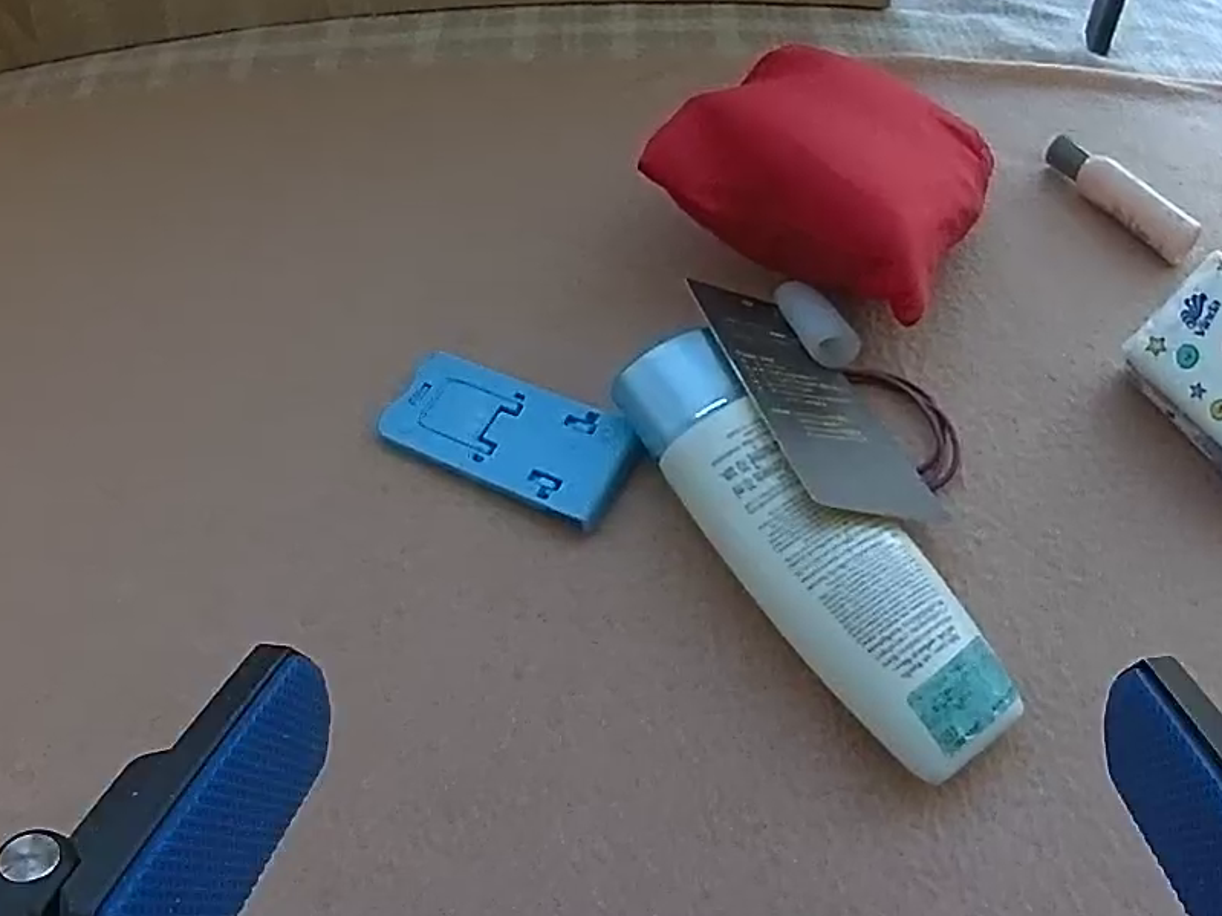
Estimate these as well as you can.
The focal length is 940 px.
Prompt: Is more or less of the red pouch found on the photo's right half than on its left half?
a) less
b) more
Response: b) more

Prompt: With y measured downward from the top of the image, whose center has the higher y number, the red pouch or the small bottle seen at (854,594)?
a) the small bottle
b) the red pouch
Response: a) the small bottle

